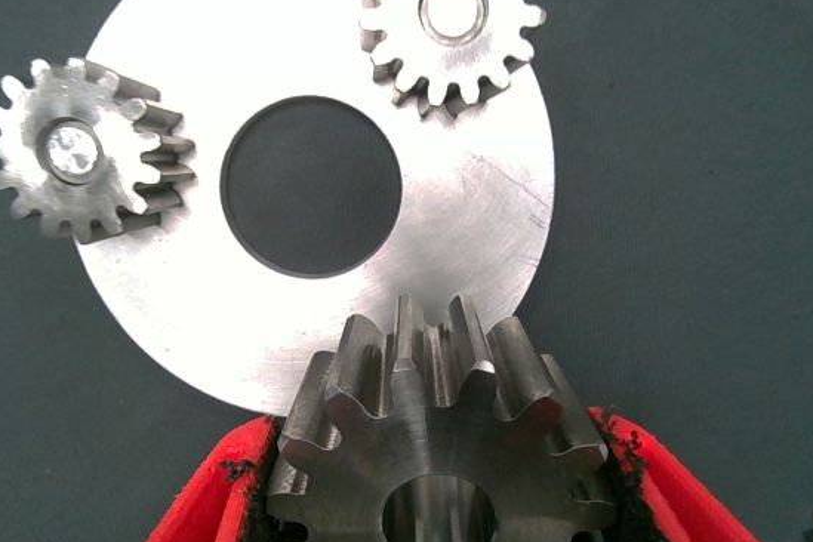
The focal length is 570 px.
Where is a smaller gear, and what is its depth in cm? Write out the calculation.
Position in the image: (446, 12)
Edges: (360, 22), (542, 22)
Size in pixels = 542 − 360 = 182 px
True size ≈ 4.1 cm
Depth = focal length × true size ÷ size in pixels = 570 × 4.1 ÷ 182 = 12.8 cm
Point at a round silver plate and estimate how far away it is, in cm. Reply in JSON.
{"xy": [239, 27], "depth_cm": 14.8}
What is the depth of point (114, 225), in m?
0.132
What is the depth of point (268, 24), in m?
0.148
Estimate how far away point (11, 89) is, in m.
0.127
